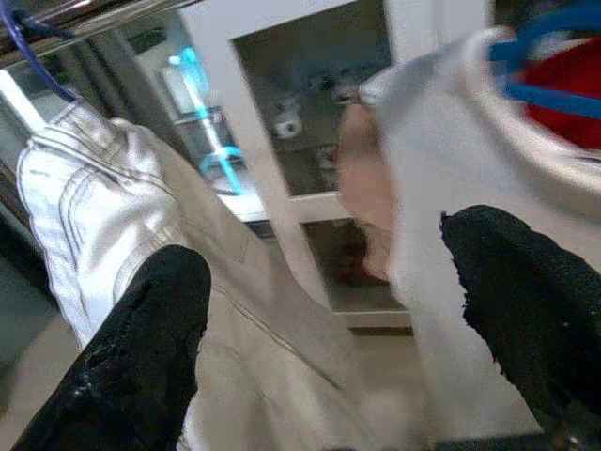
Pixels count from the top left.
i need the depth for pixel (207, 286)
Answer in a sentence.
Answer: It's about 10.1 centimeters away.
In this picture, how far from the camera is pixel (240, 107)? Tell me briefly.
Answer: 66.5 centimeters or so.
How far is pixel (408, 397) to pixel (240, 39)? Tell me briefly.
Answer: Just about 81.9 centimeters.
From this vantage point, how far off is pixel (240, 39)? Answer in a sentence.
Answer: The camera is 58.9 centimeters from pixel (240, 39).
Am I right that pixel (284, 204) is closer to the camera than pixel (130, 396), or not? Yes or no?
Answer: No
Give me the depth of pixel (408, 397). Answer in a sentence.
Answer: It's about 87.3 centimeters away.
Pixel (207, 286) is how far from pixel (284, 204)? Tell me briefly.
Answer: Roughly 68.8 centimeters in a straight line.
What is the depth value of pixel (356, 188)? Answer in a sentence.
Answer: Pixel (356, 188) sits about 33.5 centimeters away.
